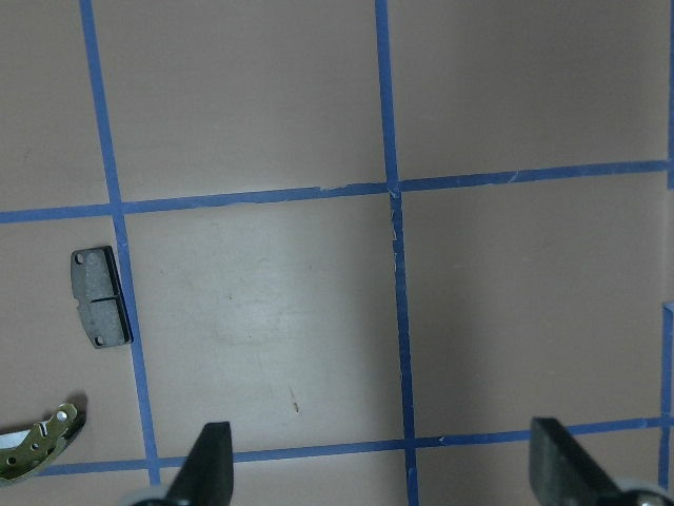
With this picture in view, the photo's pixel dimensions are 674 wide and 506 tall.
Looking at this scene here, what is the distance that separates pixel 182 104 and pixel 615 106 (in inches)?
14.50

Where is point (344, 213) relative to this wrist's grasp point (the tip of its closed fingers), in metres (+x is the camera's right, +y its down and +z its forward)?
(-0.008, -0.094, 0.267)

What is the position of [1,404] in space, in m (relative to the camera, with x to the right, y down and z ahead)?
(-0.313, 0.138, 0.450)

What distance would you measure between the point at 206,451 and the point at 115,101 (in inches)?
14.64

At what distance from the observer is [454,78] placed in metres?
0.41

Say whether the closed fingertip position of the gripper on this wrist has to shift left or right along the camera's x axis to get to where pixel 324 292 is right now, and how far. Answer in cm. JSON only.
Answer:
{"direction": "left", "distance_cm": 2.6}

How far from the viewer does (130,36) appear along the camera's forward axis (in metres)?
0.40

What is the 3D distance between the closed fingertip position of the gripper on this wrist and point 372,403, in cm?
30.5

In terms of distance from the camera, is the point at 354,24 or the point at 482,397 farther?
the point at 482,397

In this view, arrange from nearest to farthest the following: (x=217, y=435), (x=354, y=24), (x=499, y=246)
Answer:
1. (x=217, y=435)
2. (x=354, y=24)
3. (x=499, y=246)

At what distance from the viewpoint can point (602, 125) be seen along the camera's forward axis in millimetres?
418

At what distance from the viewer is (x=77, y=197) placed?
0.42 meters

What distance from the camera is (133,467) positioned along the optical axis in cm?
46.1

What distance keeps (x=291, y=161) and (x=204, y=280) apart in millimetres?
131

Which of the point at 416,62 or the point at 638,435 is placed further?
the point at 638,435

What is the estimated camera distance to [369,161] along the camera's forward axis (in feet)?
1.38

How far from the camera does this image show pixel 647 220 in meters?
0.43

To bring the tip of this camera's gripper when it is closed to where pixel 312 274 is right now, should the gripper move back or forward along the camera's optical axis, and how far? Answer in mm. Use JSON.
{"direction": "forward", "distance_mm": 275}

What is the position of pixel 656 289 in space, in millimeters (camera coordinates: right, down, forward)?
(286, 31, 440)

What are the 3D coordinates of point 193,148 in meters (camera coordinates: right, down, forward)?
(-0.125, -0.091, 0.418)

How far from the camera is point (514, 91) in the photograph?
0.41 metres

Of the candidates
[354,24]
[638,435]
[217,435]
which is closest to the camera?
[217,435]

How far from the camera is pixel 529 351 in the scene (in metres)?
0.45

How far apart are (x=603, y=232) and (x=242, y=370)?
0.35 metres

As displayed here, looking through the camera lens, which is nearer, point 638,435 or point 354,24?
point 354,24

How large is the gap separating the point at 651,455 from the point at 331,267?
14.04 inches

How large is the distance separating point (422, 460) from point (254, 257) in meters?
0.25
